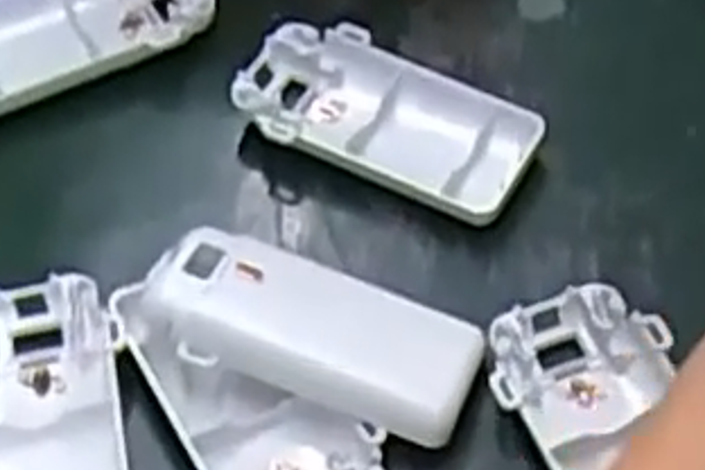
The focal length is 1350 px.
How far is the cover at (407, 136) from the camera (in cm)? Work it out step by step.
Edges: (255, 56), (518, 184)
Actual size ≈ 9.3 cm
Size in pixels = √((518 - 255)² + (184 - 56)²) = 292 px
Distance = focal length × actual size / size in pixels = 1350 × 9.3 / 292 = 43.0 cm
